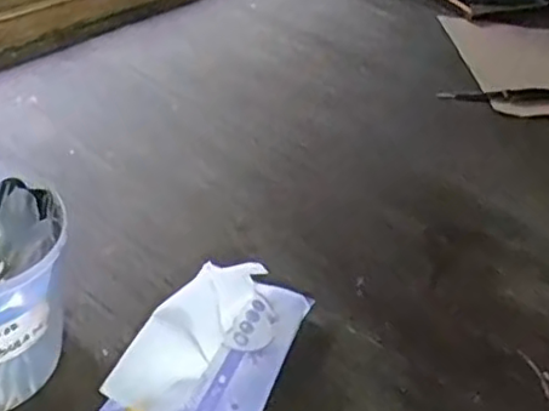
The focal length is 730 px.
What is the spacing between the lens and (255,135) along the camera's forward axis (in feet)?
2.940

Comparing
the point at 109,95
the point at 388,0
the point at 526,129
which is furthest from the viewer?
the point at 388,0

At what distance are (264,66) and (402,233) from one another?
1.228 ft

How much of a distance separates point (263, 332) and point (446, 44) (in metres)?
0.761

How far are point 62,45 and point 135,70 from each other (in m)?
0.128

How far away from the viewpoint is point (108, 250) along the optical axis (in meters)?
0.703

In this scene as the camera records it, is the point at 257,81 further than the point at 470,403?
Yes

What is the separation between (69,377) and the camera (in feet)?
1.924

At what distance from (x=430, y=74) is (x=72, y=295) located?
674 millimetres

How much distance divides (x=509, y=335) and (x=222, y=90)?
491 millimetres

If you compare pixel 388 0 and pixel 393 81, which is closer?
pixel 393 81

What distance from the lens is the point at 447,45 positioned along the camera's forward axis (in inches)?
47.43

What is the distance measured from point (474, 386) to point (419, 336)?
7.4 centimetres

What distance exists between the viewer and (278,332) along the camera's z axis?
62.6 centimetres

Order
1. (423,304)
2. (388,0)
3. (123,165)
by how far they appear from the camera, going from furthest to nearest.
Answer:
(388,0) → (123,165) → (423,304)

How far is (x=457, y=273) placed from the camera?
763 millimetres

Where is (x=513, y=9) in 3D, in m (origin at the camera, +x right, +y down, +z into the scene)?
(0.490, -0.403, 1.479)

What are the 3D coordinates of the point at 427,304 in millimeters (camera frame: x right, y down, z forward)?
(150, 97, 724)

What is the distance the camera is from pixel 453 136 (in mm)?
987

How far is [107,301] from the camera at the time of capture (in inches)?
25.81

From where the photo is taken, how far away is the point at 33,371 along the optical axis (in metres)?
0.571

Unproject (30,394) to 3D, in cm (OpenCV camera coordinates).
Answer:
(-18.7, 14.4, 56.9)

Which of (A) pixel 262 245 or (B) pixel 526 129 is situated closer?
(A) pixel 262 245
